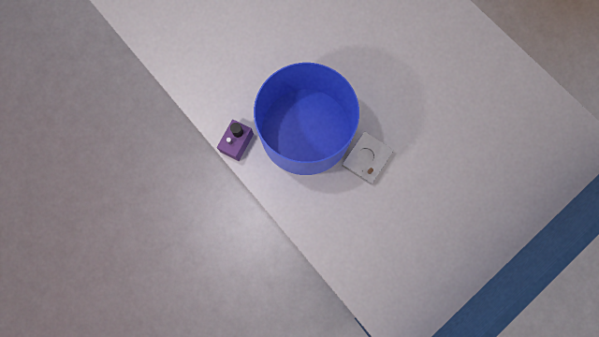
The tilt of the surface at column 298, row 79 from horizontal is 90 deg.
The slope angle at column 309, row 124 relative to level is 0 deg.
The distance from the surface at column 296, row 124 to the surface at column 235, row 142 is 7 inches.
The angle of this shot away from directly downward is 12 deg.
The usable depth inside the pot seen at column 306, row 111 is 6 inches.
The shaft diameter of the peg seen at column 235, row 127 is 1 inch.
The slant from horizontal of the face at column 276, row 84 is 90 deg.
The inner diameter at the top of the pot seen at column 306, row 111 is 9 inches.
